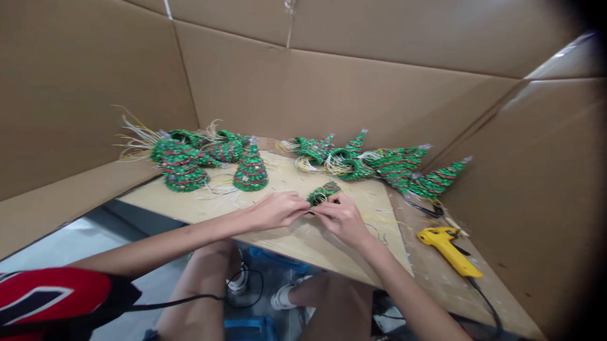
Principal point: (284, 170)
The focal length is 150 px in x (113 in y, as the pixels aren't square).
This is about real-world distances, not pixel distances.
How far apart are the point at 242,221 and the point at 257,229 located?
3.1cm

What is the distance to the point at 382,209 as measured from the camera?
1.459 feet

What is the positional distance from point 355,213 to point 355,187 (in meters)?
0.290

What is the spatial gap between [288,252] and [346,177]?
13.89 inches

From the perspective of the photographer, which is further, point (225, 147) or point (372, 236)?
point (225, 147)

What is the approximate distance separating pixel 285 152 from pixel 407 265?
0.558 meters

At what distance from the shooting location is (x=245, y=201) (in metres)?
0.390

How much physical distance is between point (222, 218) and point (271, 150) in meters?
0.465

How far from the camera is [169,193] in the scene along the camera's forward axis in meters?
0.380

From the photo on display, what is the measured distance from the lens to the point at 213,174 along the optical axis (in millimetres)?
464

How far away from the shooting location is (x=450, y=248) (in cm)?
33.3

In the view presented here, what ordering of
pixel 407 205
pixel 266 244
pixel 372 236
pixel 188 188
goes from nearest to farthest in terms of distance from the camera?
pixel 372 236
pixel 266 244
pixel 188 188
pixel 407 205

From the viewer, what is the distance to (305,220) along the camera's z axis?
0.370m

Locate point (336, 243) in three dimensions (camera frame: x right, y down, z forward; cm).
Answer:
(11.2, 20.9, 32.4)

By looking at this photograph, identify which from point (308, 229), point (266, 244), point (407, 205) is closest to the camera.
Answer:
point (266, 244)

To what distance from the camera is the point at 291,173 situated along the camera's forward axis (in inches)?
21.02

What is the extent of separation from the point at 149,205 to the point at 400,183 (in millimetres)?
726

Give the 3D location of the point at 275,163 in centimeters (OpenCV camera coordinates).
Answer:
(-3.5, -3.5, 55.6)

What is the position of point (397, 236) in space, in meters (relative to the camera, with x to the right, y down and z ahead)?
(0.277, 0.213, 0.369)

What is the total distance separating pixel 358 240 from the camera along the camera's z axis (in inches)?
9.74

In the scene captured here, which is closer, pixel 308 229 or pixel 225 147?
pixel 308 229

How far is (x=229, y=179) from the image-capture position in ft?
1.471
